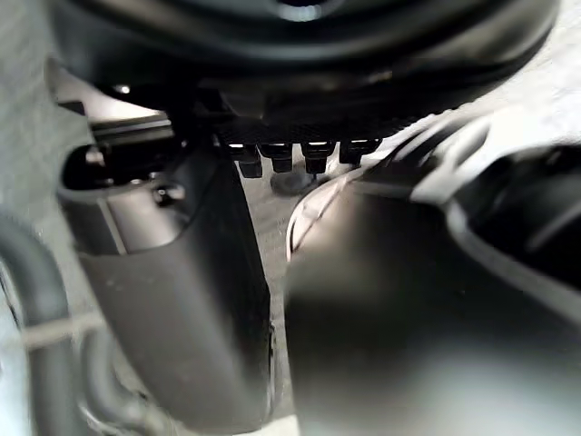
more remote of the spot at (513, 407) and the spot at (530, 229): the spot at (530, 229)
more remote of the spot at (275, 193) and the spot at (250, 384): the spot at (275, 193)
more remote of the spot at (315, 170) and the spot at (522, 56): the spot at (315, 170)
